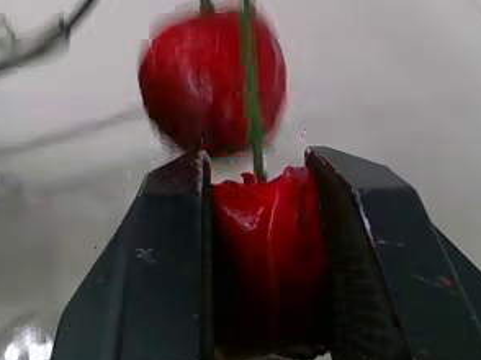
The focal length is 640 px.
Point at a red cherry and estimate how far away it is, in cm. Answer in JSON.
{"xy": [272, 261], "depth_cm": 7.9}
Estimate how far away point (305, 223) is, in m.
0.083
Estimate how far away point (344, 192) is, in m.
0.078
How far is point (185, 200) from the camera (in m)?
0.075
